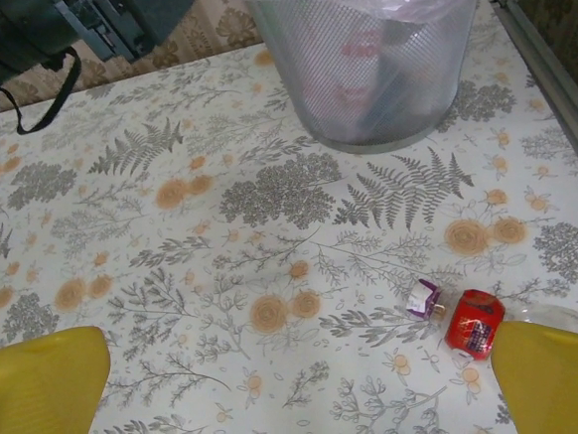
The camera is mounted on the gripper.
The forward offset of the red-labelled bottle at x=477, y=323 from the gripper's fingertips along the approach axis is 15.8 cm.
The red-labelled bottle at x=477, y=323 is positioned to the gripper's right.
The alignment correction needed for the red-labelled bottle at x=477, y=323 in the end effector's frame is 14.1 cm right and 14.5 cm down.
